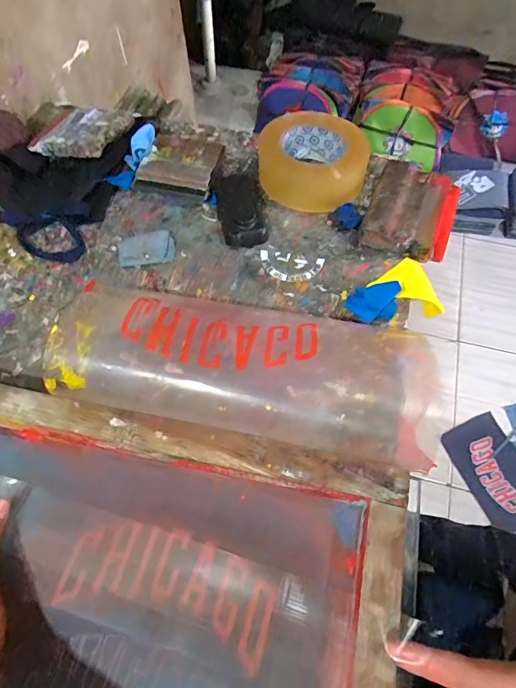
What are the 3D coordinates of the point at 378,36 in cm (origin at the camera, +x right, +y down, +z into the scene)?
(44.3, -113.7, 159.3)

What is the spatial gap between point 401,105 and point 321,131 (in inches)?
45.54

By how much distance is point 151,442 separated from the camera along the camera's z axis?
1.171 ft

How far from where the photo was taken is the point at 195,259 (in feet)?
1.64

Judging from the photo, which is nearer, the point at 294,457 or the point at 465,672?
the point at 465,672

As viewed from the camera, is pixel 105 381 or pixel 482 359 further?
pixel 482 359

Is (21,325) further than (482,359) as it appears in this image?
No

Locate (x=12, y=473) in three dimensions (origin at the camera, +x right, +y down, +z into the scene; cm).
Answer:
(-21.0, 11.1, 38.0)

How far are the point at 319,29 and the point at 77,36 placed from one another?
1282mm

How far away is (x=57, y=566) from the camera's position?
1.119 feet

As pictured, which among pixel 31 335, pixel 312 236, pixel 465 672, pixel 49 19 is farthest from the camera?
pixel 49 19

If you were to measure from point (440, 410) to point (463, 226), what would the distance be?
0.65 m

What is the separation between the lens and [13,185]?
540mm

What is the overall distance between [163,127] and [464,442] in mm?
978

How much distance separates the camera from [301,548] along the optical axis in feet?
1.14

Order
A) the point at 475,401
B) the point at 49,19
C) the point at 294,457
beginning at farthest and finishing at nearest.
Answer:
the point at 475,401, the point at 49,19, the point at 294,457

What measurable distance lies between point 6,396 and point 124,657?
0.23m

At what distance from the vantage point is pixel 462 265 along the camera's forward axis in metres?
1.35

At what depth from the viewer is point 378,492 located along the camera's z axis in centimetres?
32.9

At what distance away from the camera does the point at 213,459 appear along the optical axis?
0.35 metres

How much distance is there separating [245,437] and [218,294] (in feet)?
0.60

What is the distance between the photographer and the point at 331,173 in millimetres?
508

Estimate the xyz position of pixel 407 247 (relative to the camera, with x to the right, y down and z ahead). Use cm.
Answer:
(16.7, -10.7, 48.4)
